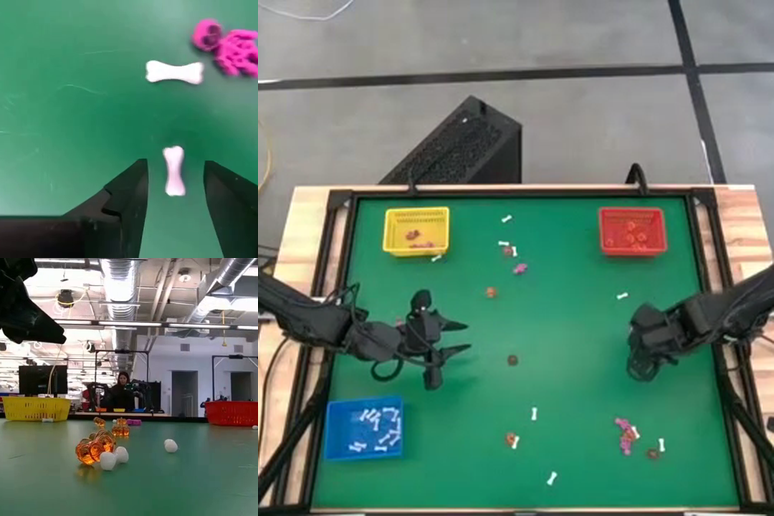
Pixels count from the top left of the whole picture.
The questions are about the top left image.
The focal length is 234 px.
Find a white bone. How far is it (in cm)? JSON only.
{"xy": [174, 170], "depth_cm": 11.3}
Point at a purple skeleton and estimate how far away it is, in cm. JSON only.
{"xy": [232, 49], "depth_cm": 9.6}
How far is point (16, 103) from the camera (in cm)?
10.9
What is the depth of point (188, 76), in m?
0.10
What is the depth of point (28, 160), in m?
0.11
